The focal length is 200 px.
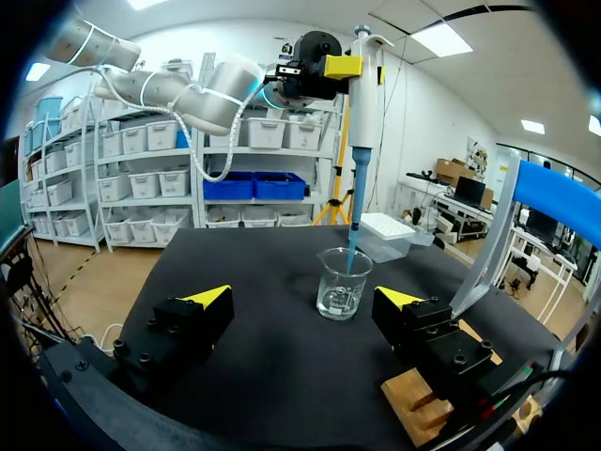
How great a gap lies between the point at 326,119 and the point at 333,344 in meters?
2.01

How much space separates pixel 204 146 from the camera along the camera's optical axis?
1373mm

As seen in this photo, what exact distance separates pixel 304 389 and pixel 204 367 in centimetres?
10.7

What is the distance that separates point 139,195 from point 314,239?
1773mm

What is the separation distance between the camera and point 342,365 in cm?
17.3

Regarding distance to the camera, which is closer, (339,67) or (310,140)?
(339,67)

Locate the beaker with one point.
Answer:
(343,285)

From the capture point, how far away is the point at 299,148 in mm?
1577

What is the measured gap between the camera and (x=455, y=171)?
2.42 meters

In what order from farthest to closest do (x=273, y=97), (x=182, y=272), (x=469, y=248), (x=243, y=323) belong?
(x=469, y=248) → (x=273, y=97) → (x=182, y=272) → (x=243, y=323)

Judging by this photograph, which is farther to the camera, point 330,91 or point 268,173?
point 268,173

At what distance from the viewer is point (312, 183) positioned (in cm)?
223.4

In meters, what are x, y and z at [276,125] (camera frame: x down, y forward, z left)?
(-0.713, 1.369, 0.211)

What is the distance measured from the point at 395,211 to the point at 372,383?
2806 mm

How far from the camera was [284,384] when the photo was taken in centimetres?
14.6

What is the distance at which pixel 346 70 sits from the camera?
148mm

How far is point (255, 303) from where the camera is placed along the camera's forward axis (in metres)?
0.26

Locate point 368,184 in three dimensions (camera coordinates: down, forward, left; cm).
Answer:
(-45.5, 244.0, -82.7)
